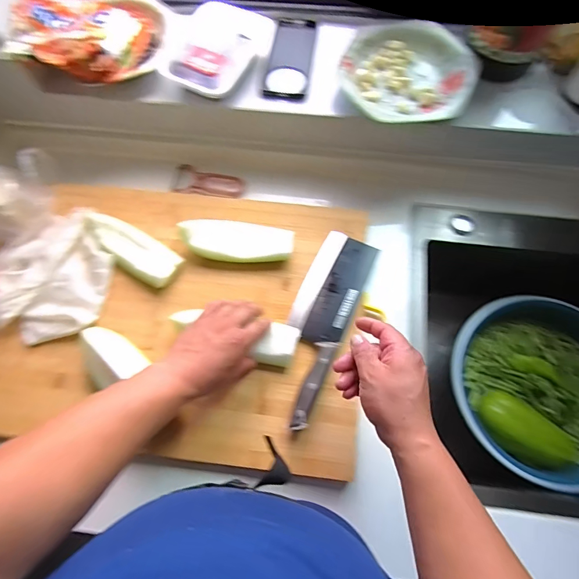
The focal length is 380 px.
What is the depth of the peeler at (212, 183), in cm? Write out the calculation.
Edge pixels: (174, 177), (245, 185)
Real size parallel to the image plane ≈ 12.4 cm
Size in pixels = √((245 − 174)² + (185 − 177)²) = 71 px
Distance = focal length × real size ÷ size in pixels = 380 × 12.4 ÷ 71 = 66.4 cm
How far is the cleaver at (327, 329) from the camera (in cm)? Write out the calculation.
Edge pixels: (367, 244), (289, 429)
Real size parallel to the image plane ≈ 28.8 cm
Size in pixels = √((367 − 289)² + (429 − 244)²) = 201 px
Distance = focal length × real size ÷ size in pixels = 380 × 28.8 ÷ 201 = 54.4 cm
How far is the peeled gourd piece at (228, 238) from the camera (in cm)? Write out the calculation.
Edge pixels: (180, 236), (293, 248)
Real size parallel to the image plane ≈ 17.3 cm
Size in pixels = √((293 − 180)² + (248 − 236)²) = 114 px
Distance = focal length × real size ÷ size in pixels = 380 × 17.3 ÷ 114 = 57.7 cm
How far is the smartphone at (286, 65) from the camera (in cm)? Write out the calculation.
Edge pixels: (296, 20), (283, 99)
Real size parallel to the image plane ≈ 13.1 cm
Size in pixels = √((296 − 283)² + (99 − 20)²) = 80 px
Distance = focal length × real size ÷ size in pixels = 380 × 13.1 ÷ 80 = 62.2 cm
